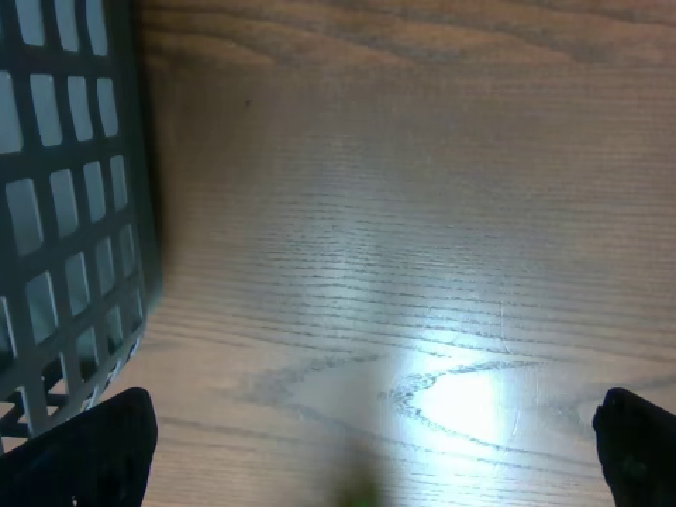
Tell me if the spot at (361, 464) is nearer to the camera than 60 centimetres. True or false?
True.

What's the camera depth reading for the spot at (437, 266), in centimetres? Round it.
28 centimetres.

When you look at this picture and think about how far things are from the camera, which would you say is nearer, the spot at (13, 241) or the spot at (127, 158)?
The spot at (13, 241).

What depth does the camera see the spot at (164, 216) at, in centimetres? Round it.
30 centimetres.

Depth reading at the spot at (349, 182), in centimetres? Round it.
27 centimetres.

